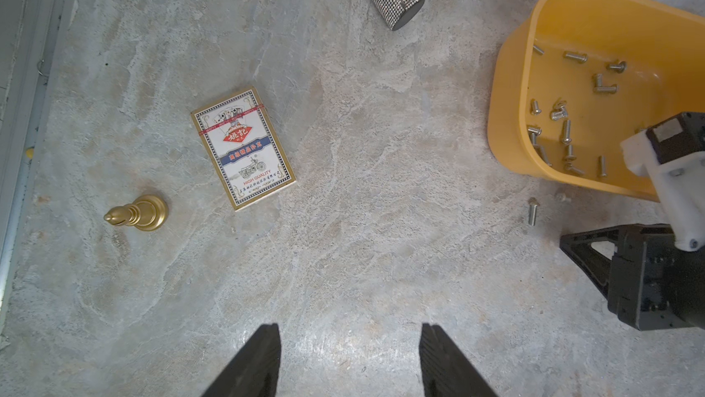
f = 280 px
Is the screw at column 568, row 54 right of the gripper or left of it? right
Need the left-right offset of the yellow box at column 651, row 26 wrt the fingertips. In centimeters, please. right: 27.4
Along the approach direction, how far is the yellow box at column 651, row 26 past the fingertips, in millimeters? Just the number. 224
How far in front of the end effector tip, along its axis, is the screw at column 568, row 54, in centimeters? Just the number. 25.2
